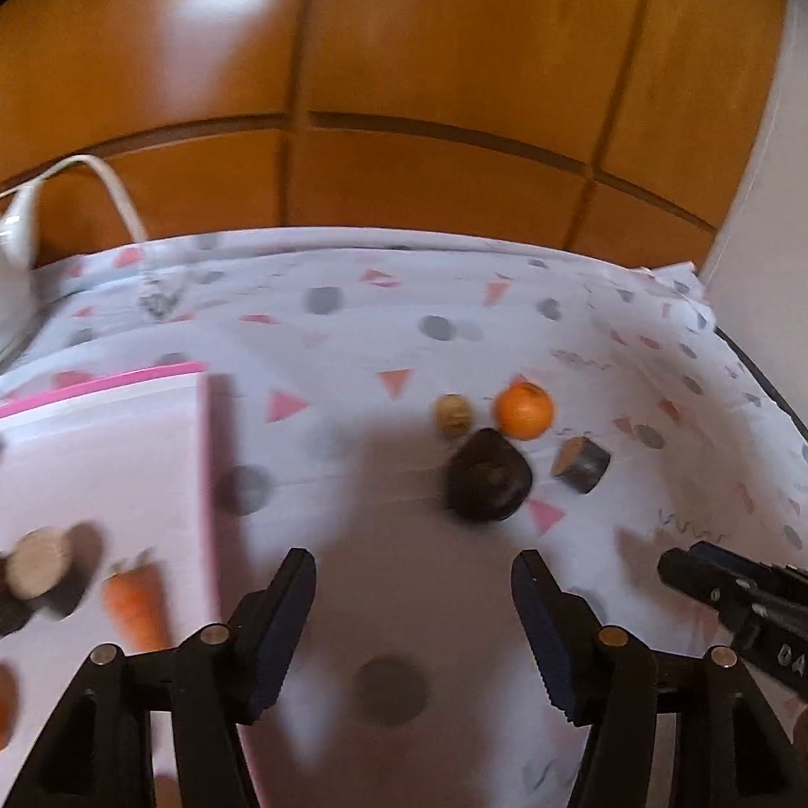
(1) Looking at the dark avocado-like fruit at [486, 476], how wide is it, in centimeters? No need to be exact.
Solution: 5
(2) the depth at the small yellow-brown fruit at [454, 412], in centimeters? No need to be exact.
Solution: 24
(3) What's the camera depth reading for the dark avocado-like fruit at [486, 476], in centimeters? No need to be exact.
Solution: 20
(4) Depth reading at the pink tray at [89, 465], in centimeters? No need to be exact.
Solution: 18
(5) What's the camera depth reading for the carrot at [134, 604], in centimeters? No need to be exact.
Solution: 13
